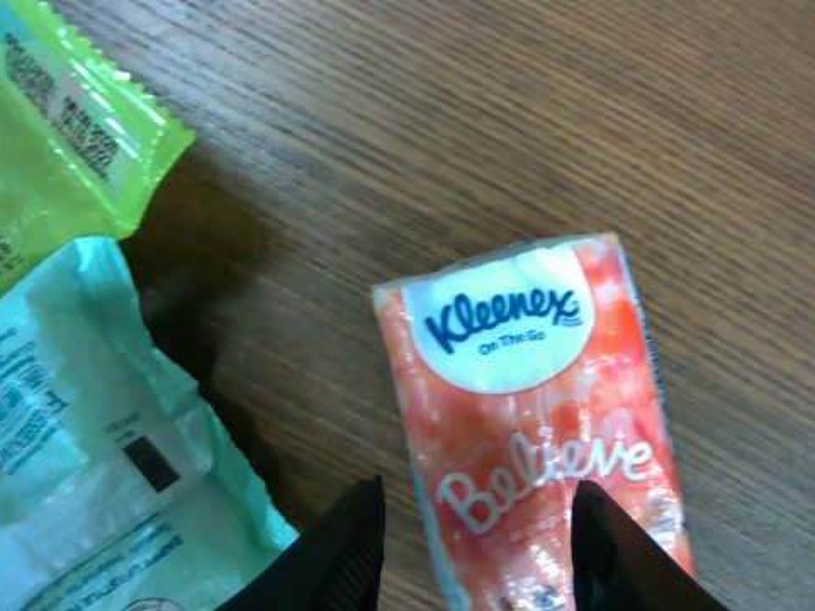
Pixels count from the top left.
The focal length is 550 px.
how far to the red packet at <525, 367> from gripper tips in each direction
Give it in centimeters.
Answer: Go 0.9 centimetres to the right, 1.6 centimetres up and 1.9 centimetres forward.
how far to the pale green printed packet at <106, 510> from gripper tips in each direction
Give it in centimeters.
Answer: Go 6.4 centimetres to the left, 0.1 centimetres down and 0.1 centimetres back.
